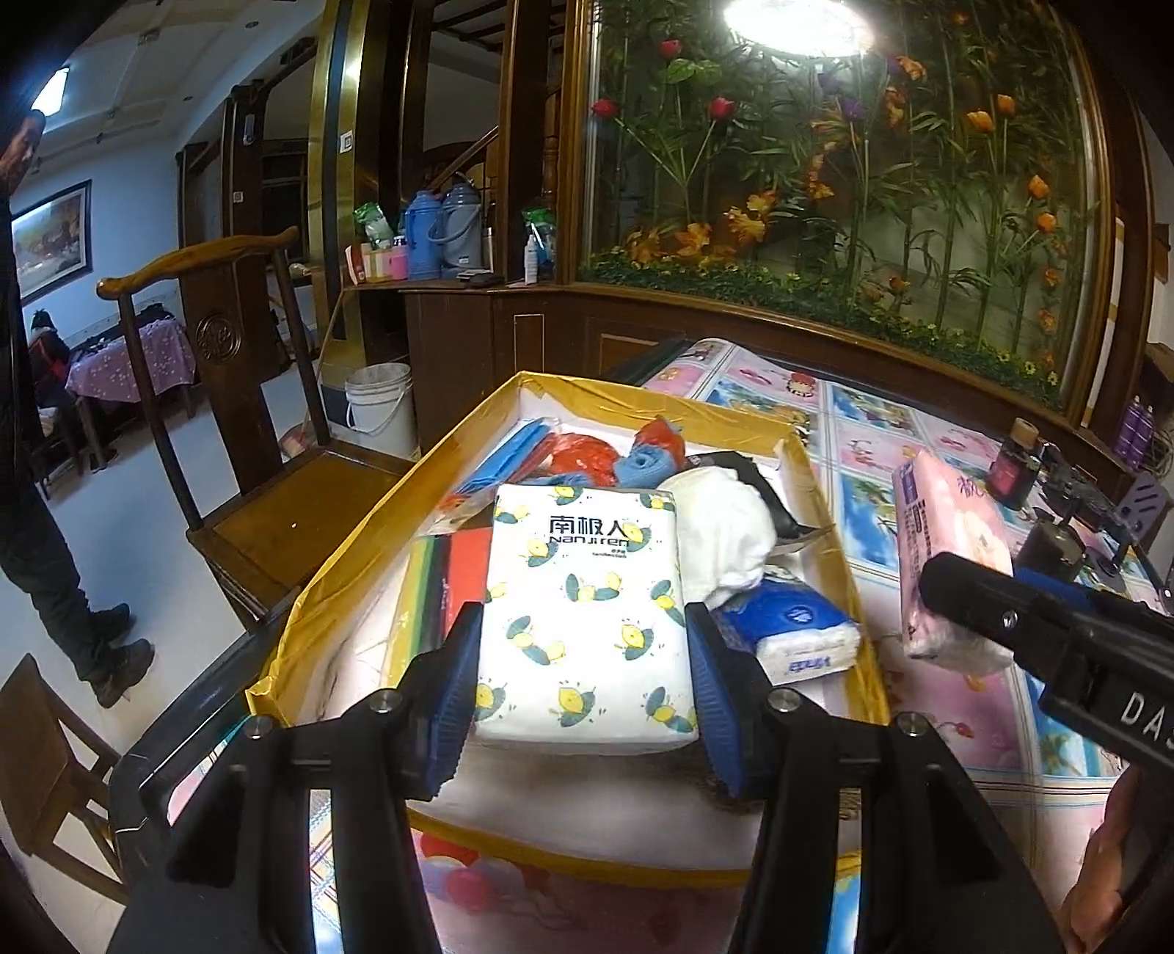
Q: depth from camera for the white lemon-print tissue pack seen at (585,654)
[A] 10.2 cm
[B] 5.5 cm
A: [A]
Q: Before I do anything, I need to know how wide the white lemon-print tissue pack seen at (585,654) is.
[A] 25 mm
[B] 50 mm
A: [B]
